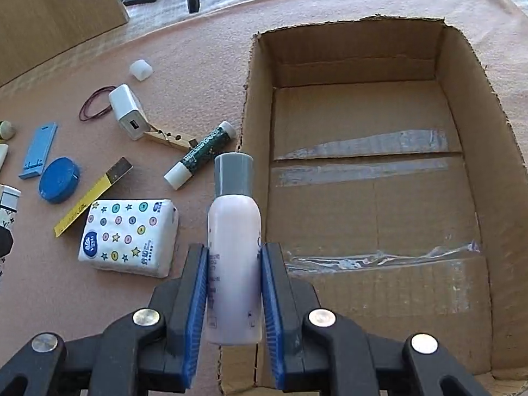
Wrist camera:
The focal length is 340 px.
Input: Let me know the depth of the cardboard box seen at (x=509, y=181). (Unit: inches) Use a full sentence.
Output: The camera sees the cardboard box seen at (x=509, y=181) at a depth of 6.0 inches.
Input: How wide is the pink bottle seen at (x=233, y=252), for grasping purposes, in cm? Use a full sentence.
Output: A gripper closing on the pink bottle seen at (x=233, y=252) needs an opening of about 1.9 centimeters.
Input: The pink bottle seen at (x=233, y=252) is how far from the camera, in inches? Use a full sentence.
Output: The pink bottle seen at (x=233, y=252) is at a depth of 4.4 inches.
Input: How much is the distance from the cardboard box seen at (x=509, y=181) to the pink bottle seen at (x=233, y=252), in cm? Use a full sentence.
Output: The pink bottle seen at (x=233, y=252) lies at a distance from the cardboard box seen at (x=509, y=181) of about 17.4 centimeters.
